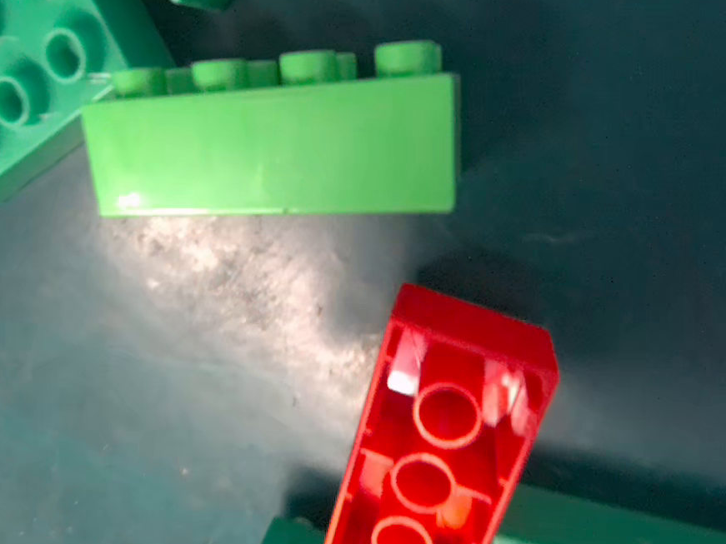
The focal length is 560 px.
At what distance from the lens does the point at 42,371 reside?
0.150 metres

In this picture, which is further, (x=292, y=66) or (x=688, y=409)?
(x=688, y=409)

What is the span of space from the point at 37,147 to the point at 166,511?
0.099 metres

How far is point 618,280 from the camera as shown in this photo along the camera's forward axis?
115 millimetres

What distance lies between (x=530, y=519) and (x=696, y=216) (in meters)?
0.066

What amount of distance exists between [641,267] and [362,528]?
77 millimetres

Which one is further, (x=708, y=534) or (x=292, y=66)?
(x=708, y=534)

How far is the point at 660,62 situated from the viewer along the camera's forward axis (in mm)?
103

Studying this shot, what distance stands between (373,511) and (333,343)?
0.116 feet

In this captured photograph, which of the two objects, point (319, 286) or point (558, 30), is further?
point (319, 286)

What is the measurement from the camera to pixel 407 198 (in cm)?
8.9

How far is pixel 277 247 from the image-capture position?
0.415 ft

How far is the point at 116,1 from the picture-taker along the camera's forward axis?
0.106m

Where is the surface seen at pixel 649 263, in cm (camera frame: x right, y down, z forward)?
(5.5, -0.1, 11.4)

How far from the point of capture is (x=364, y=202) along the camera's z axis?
0.090m

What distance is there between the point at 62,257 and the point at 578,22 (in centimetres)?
12.5

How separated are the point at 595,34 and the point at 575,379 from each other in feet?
0.210

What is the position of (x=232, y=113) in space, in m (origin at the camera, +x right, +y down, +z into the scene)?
(-0.021, -0.024, 0.090)

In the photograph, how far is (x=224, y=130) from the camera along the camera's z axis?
9.1 centimetres

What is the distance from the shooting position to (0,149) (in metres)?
0.114

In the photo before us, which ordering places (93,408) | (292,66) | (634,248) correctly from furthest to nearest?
(93,408)
(634,248)
(292,66)

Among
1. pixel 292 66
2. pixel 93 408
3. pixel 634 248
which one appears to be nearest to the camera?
pixel 292 66

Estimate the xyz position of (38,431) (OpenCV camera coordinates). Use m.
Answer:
(-0.095, 0.043, 0.156)
